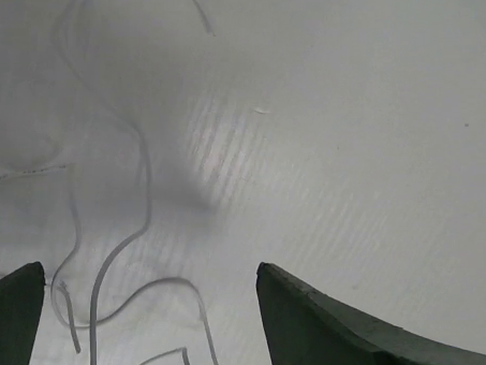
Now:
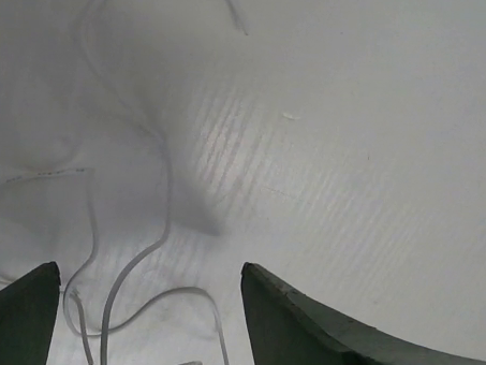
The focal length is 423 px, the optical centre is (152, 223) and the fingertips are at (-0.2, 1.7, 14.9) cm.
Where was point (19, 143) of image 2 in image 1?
[5, 143]
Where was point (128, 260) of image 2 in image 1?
[113, 252]
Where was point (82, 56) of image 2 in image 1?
[62, 58]
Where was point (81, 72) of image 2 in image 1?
[61, 73]
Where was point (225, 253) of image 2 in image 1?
[207, 244]
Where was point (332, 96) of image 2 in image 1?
[298, 90]
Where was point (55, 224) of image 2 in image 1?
[41, 219]
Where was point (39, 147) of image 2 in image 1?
[23, 146]
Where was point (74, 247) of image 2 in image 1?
[59, 241]
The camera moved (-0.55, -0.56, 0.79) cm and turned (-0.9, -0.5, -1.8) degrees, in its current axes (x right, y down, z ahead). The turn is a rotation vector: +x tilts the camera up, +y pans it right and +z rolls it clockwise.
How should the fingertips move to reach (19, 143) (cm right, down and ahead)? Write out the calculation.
Match in image 1: (5, 143)
Lens distortion: small
Corrected for the turn = (5, 143) rotated by (0.9, 0.5, 1.8) degrees = (11, 132)
Shift in y = 132 - 143 = -11 px
Pixels from centre = 132 - 223 = -91 px
Depth = (focal length * move down - pixels from centre * move ahead) / shift = (423 * (-0.56) - (-91) * 0.79) / (-11) = (-236.88 - (-71.89)) / (-11) = -164.99 / (-11) = 15.0 cm
Right of the camera = (x - centre x) * depth / focal length = (19 - 152) * 15.0 / 423 = -4.7 cm
Down from the camera = (y - centre y) * depth / focal length = (143 - 223) * 15.0 / 423 = -2.8 cm
Offset = (right, down, depth) - fingertips = (-4.7, -2.8, 15.0) - (-0.2, 1.7, 14.9) = (-4.5, -4.5, 0.1) cm
Between the fingers? no
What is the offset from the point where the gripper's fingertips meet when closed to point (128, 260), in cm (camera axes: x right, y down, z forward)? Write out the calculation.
Match in image 1: (113, 252)
Lens distortion: small
Corrected for the turn = (113, 252) rotated by (0.9, 0.5, 1.8) degrees = (116, 244)
Shift in y = 244 - 260 = -16 px
Pixels from centre = 244 - 223 = 21 px
Depth = (focal length * move down - pixels from centre * move ahead) / shift = (423 * (-0.56) - 21 * 0.79) / (-16) = (-236.88 - 16.59) / (-16) = -253.47 / (-16) = 15.8 cm
Right of the camera = (x - centre x) * depth / focal length = (128 - 152) * 15.8 / 423 = -0.9 cm
Down from the camera = (y - centre y) * depth / focal length = (260 - 223) * 15.8 / 423 = 1.4 cm
Offset = (right, down, depth) - fingertips = (-0.9, 1.4, 15.8) - (-0.2, 1.7, 14.9) = (-0.7, -0.3, 0.9) cm
Between the fingers? maybe
